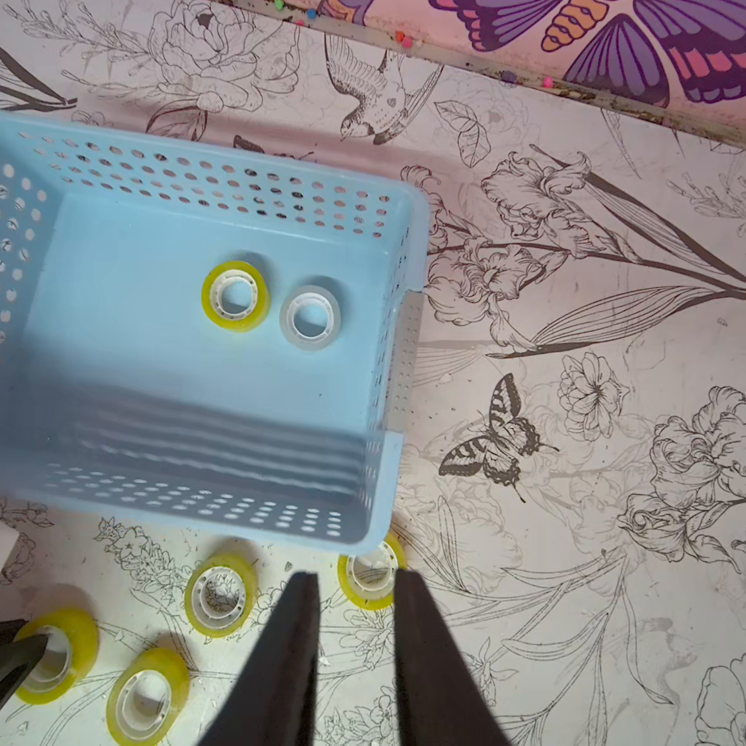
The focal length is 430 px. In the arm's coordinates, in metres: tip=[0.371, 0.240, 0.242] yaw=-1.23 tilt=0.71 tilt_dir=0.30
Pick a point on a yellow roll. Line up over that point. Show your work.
Yellow roll: at (213, 615)
Spot straight below the gripper: (349, 516)
Offset right in the picture ≈ -0.090 m
Offset up in the picture ≈ -0.063 m
Picture right, in the arm's axes = (cos(yaw), sin(yaw)) = (cos(-1.23), sin(-1.23)) = (0.334, -0.942)
Picture up, in the arm's axes = (-sin(yaw), cos(yaw)) = (0.942, 0.334)
Move = offset right * picture right + offset up * picture up = -0.090 * (0.334, -0.942) + (-0.063) * (0.942, 0.334) = (-0.089, 0.064) m
New position = tip + move = (0.371, 0.240) + (-0.089, 0.064) = (0.282, 0.304) m
Length of the move = sqrt((-0.089)^2 + 0.064^2) = 0.110 m
Lined up before moving (within 0.02 m)? 0.110 >= 0.02, so no
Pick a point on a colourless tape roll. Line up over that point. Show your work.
Colourless tape roll: at (312, 309)
Spot straight below the gripper: (349, 516)
Offset right in the picture ≈ -0.031 m
Offset up in the picture ≈ 0.141 m
Picture right, in the arm's axes = (cos(yaw), sin(yaw)) = (cos(-1.23), sin(-1.23)) = (0.334, -0.942)
Picture up, in the arm's axes = (-sin(yaw), cos(yaw)) = (0.942, 0.334)
Move = offset right * picture right + offset up * picture up = -0.031 * (0.334, -0.942) + 0.141 * (0.942, 0.334) = (0.122, 0.076) m
New position = tip + move = (0.371, 0.240) + (0.122, 0.076) = (0.493, 0.316) m
Length of the move = sqrt(0.122^2 + 0.076^2) = 0.144 m
Lined up before moving (within 0.02 m)? 0.144 >= 0.02, so no
